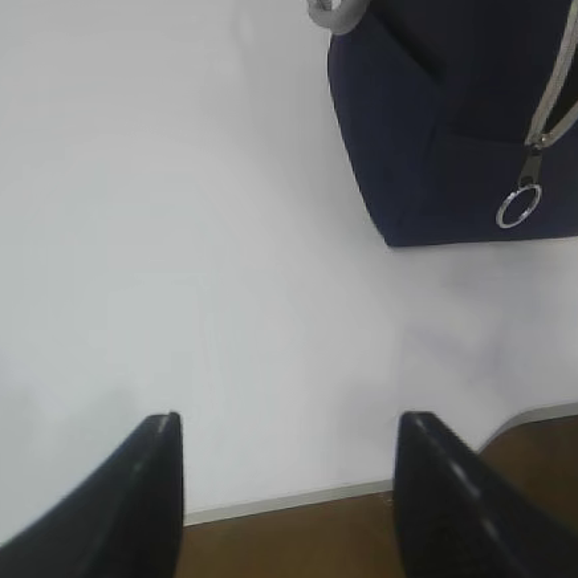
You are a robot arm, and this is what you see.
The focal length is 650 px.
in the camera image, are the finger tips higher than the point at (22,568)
Yes.
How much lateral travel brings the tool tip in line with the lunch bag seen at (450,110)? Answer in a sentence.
My estimate is 86mm right.
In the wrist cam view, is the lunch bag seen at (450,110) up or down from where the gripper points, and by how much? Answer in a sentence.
Shift 36mm up to line up.
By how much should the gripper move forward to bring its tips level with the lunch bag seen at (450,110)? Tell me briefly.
Looks like 249mm.
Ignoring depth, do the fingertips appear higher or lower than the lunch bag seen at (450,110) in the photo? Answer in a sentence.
In the photo, the fingertips appear lower than the lunch bag seen at (450,110).
